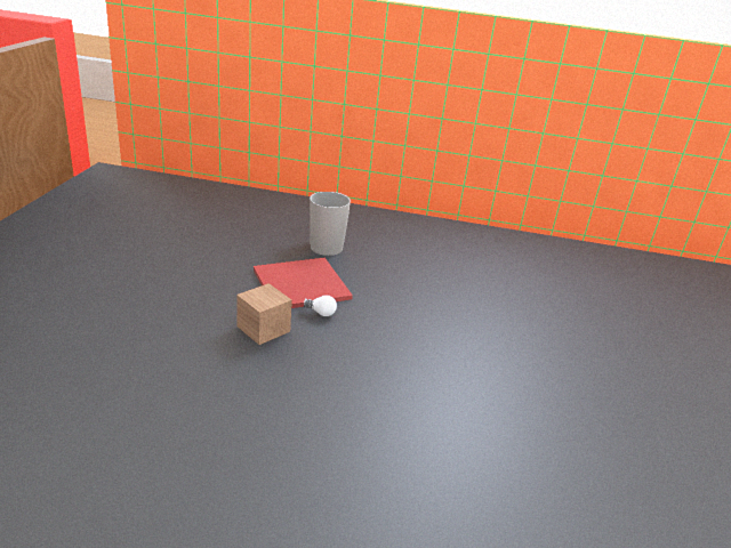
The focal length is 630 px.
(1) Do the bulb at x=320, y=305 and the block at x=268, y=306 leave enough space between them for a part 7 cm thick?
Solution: no
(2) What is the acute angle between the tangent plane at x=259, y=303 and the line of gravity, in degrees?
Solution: 89°
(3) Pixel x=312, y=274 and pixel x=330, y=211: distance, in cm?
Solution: 10 cm
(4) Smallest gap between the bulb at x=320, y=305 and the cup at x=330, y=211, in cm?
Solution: 14 cm
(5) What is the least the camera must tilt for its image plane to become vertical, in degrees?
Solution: 30°
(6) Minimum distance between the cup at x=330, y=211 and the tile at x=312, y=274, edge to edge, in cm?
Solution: 2 cm
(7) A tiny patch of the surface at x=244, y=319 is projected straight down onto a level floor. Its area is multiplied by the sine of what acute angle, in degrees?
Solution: 0°
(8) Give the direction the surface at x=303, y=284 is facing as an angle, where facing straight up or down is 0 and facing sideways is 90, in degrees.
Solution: 0°
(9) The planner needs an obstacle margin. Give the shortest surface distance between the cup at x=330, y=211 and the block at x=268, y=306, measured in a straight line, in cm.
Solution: 17 cm
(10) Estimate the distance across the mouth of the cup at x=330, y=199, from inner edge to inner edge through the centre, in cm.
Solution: 6 cm
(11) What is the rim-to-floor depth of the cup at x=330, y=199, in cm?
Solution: 7 cm
